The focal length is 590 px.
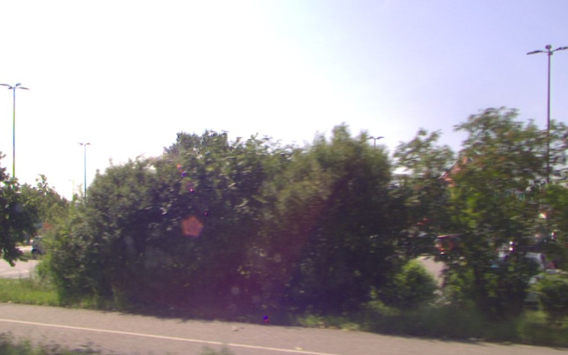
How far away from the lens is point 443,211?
9.41 m

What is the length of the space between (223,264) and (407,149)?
13.2ft

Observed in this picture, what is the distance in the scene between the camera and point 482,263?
9.78 metres

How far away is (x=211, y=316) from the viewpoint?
10370 millimetres

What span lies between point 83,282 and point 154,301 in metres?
1.79

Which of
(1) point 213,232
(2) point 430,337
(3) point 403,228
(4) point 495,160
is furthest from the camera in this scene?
(1) point 213,232

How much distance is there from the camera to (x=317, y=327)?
9366mm

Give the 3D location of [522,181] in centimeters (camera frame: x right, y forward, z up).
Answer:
(388, 1024, -10)

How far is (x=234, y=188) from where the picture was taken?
1173 cm

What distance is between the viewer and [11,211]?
18685 millimetres

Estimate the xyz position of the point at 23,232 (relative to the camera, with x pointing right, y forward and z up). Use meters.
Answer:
(-9.20, 19.93, -1.83)

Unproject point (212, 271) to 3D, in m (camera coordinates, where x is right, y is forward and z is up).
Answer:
(-1.44, 11.67, -1.82)

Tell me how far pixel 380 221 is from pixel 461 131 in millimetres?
2079

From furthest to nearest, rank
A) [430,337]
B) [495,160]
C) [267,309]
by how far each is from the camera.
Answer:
[267,309], [495,160], [430,337]

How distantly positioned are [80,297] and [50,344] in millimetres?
4703

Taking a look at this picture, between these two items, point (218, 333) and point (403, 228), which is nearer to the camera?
point (218, 333)

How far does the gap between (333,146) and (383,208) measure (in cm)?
156

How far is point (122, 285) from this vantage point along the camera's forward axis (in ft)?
42.2

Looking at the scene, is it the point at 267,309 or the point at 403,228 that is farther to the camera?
the point at 267,309

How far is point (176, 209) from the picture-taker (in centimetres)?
1158

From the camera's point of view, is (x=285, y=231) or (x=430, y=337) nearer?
(x=430, y=337)

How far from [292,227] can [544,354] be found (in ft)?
15.0

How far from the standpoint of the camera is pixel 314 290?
10.5 meters
